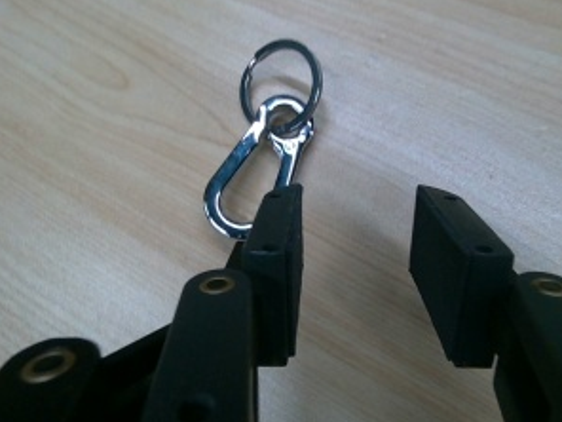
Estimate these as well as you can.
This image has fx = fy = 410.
the point at (259, 118) z distance from camera: 0.133 meters.
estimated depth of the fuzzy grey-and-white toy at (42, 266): No fuzzy grey-and-white toy in view.
the point at (373, 348) depth estimate: 0.114 meters.
